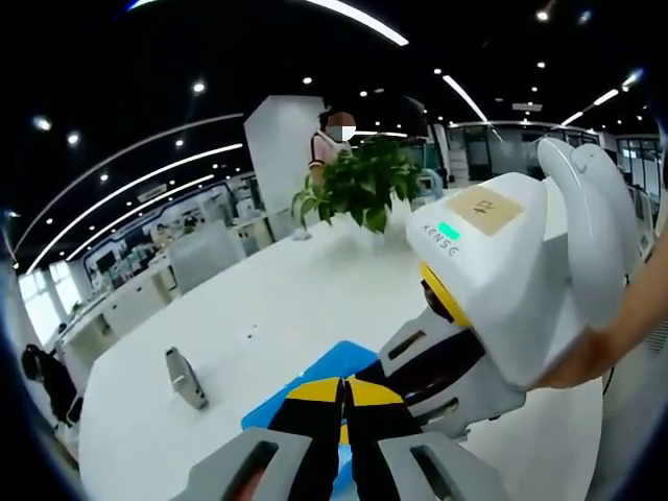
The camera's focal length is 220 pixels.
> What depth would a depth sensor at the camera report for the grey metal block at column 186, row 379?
0.8 feet.
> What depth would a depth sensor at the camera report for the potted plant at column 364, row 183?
1.7 feet.
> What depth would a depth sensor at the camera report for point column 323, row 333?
1.2 feet.
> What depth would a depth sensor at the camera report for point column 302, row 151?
9.8 feet.
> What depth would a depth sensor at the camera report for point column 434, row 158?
5.2 feet.
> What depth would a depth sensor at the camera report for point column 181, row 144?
9.2 feet.
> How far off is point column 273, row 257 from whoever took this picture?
2.8 feet.
